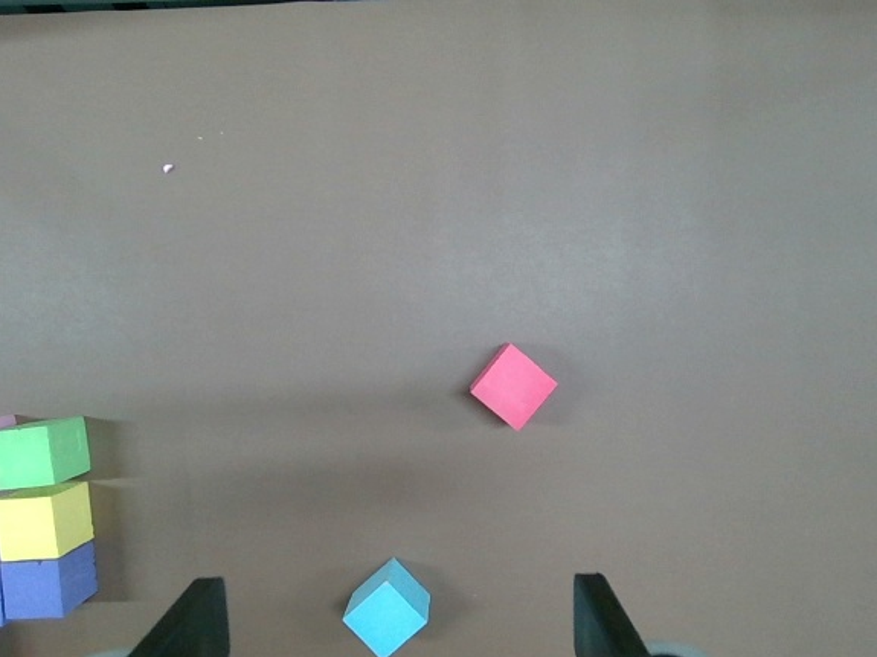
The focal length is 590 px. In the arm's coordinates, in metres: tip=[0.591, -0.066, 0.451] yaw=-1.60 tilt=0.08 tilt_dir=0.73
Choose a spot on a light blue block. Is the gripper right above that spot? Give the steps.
Light blue block: at (388, 608)
Spot straight below the gripper: (450, 399)
Offset right in the picture: about -0.062 m
Offset up in the picture: about -0.199 m
Picture right, in the arm's axes = (cos(yaw), sin(yaw)) = (cos(-1.60), sin(-1.60)) = (-0.029, -1.000)
Picture up, in the arm's axes = (-sin(yaw), cos(yaw)) = (1.000, -0.029)
Move = offset right * picture right + offset up * picture up = -0.062 * (-0.029, -1.000) + (-0.199) * (1.000, -0.029) = (-0.197, 0.068) m
Goal = tip + move = (0.591, -0.066) + (-0.197, 0.068) = (0.394, 0.002) m
Distance to move = sqrt((-0.197)^2 + 0.068^2) = 0.208 m
Lined up (within 0.02 m)? 0.208 >= 0.02, so no
